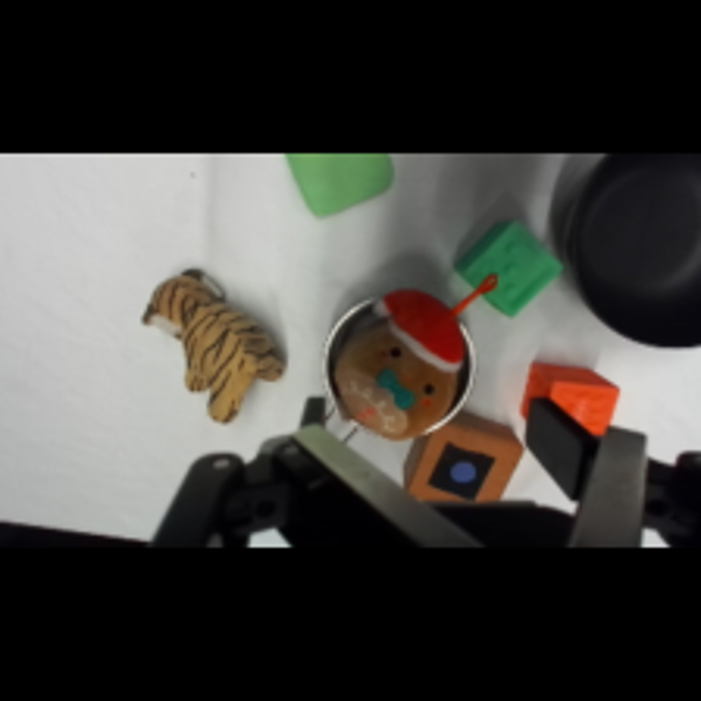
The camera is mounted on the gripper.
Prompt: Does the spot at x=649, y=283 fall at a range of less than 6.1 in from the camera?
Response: No.

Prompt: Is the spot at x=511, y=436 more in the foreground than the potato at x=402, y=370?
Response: No.

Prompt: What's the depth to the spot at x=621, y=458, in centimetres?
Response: 9.4 cm.

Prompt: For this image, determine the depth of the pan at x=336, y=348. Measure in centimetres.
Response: 33.7 cm.

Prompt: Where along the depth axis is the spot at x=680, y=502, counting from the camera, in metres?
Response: 0.098 m.

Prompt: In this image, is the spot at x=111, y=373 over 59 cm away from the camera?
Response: No.

